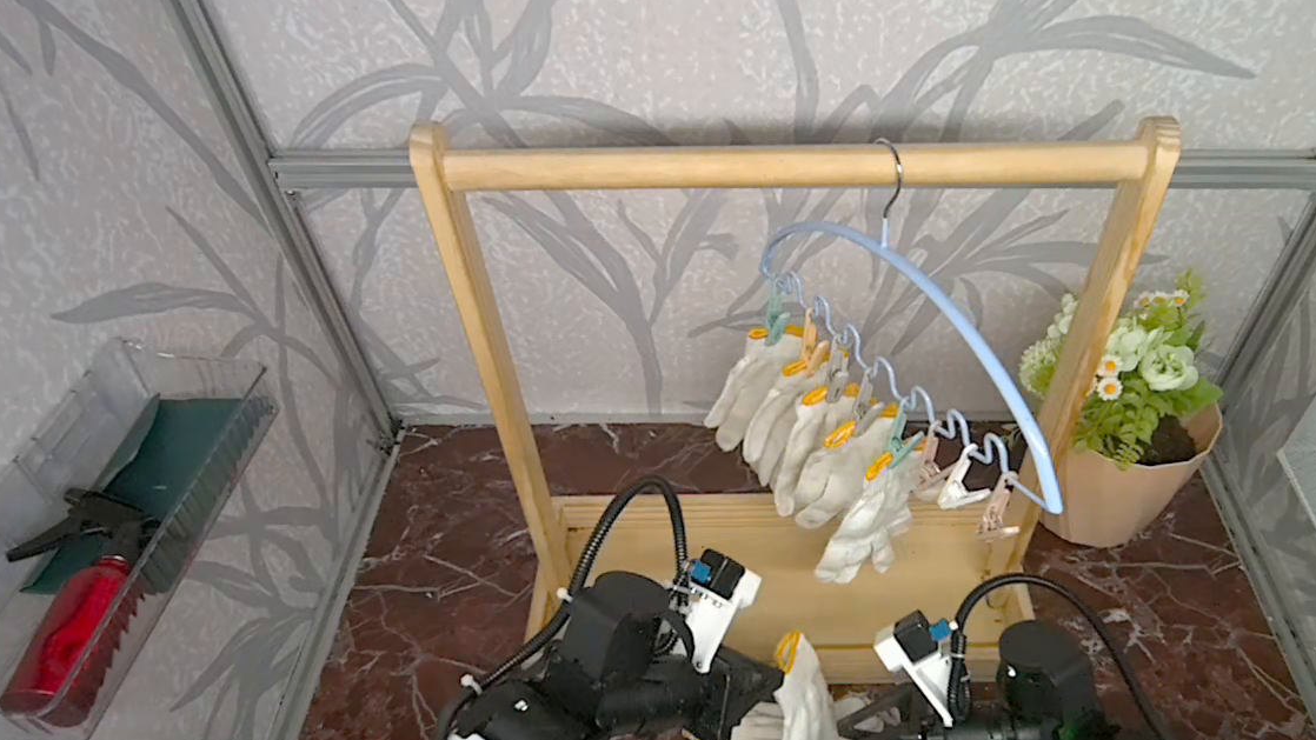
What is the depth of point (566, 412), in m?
1.272
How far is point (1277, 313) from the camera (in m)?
1.095
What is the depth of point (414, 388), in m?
1.228
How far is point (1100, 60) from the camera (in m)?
0.897
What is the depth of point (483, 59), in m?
0.888
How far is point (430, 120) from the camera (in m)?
0.935
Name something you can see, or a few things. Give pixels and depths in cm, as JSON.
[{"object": "green cloth in tray", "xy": [161, 473], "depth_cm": 73.8}, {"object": "red spray bottle", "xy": [61, 668], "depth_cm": 57.1}]
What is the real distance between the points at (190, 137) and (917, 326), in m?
0.844
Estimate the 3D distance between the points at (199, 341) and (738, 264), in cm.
59.3
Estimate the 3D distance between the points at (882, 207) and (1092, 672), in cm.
61.8
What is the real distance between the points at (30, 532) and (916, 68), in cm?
89.4
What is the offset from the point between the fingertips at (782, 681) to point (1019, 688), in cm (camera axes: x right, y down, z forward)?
18.5, -1.2, -8.0
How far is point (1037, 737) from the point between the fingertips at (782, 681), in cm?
21.6
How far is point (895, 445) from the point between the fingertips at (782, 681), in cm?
23.1
